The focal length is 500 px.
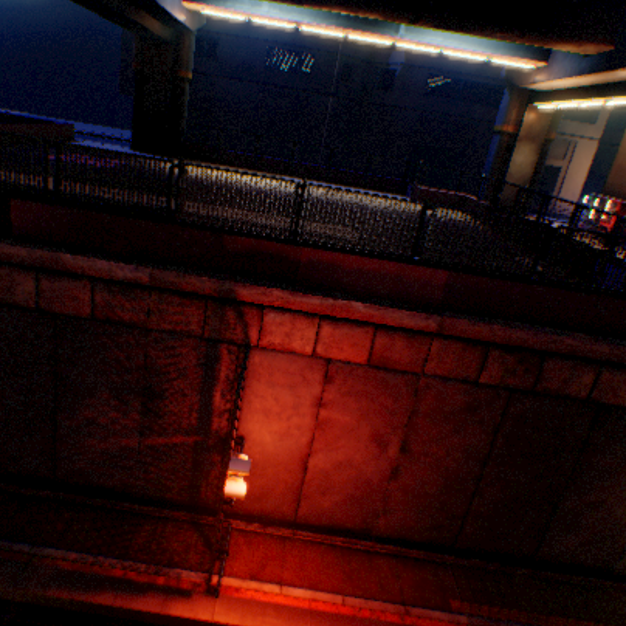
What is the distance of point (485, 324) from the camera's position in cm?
1044

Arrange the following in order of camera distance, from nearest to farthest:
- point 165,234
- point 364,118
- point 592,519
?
1. point 165,234
2. point 592,519
3. point 364,118

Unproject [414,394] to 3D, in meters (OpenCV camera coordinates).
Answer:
(2.21, 1.79, 11.24)

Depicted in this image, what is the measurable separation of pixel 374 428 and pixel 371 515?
2.50 meters

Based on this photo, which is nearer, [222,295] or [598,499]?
[222,295]

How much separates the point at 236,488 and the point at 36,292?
231 inches

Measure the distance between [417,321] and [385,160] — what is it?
109 ft

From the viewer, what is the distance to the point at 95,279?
396 inches

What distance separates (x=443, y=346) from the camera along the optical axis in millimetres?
10785

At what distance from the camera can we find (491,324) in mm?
10460

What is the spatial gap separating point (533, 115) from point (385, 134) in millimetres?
13469

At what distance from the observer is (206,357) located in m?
10.8

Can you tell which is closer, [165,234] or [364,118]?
[165,234]

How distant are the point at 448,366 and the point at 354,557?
5.29m

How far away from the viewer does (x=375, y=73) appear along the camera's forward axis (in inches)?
1601

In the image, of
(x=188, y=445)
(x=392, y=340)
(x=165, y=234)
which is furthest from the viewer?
(x=188, y=445)

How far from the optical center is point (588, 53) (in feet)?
68.2

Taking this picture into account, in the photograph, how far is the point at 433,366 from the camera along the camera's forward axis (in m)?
11.0

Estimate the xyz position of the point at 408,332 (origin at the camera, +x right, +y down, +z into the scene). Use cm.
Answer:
(197, 40, 1066)

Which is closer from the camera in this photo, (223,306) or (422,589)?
(223,306)

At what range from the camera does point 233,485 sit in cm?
947

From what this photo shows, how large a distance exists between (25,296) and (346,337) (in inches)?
272

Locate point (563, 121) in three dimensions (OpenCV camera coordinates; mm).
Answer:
(19468, -15067, 40255)
